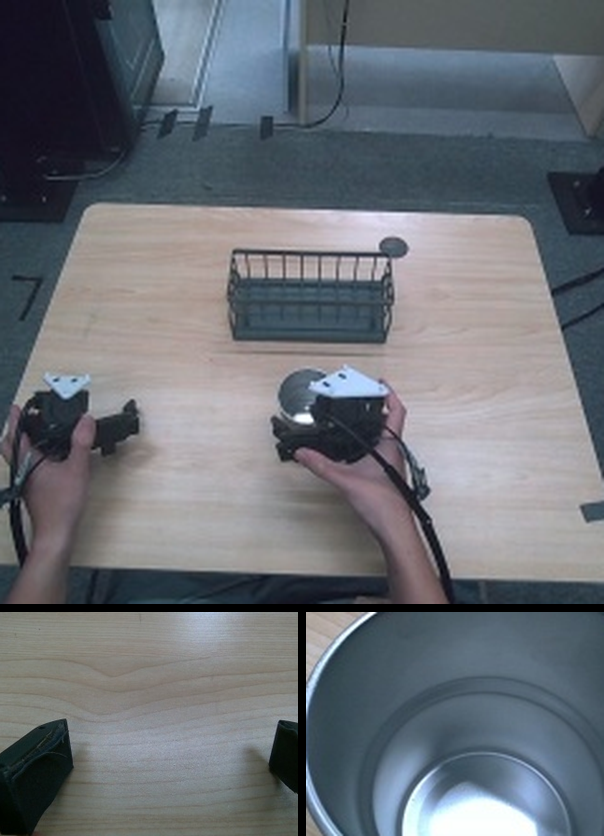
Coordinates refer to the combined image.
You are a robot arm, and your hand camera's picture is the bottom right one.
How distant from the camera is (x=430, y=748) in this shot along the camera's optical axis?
140 mm

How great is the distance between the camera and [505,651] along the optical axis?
0.118 m

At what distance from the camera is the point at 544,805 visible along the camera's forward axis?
0.141 metres

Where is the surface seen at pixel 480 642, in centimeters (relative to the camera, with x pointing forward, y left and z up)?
(11.8, -0.7, 2.4)

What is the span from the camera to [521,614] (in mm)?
108

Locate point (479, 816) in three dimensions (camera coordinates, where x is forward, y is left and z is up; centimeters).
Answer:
(14.4, -0.8, -3.2)

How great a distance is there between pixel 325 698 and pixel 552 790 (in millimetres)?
84

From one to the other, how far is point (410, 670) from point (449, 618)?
19 millimetres

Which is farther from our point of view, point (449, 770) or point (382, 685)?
point (449, 770)

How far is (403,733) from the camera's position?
12.8 cm

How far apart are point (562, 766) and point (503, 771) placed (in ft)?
0.073

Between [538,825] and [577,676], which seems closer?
[577,676]

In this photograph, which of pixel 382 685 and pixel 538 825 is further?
pixel 538 825

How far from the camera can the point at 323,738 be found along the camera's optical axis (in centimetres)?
9.3

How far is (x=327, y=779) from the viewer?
0.090 m

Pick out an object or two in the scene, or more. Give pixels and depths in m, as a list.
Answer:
- shiny steel cup (501, 718): 0.135 m

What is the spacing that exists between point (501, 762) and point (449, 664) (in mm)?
44

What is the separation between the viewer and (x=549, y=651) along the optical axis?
11.1 cm
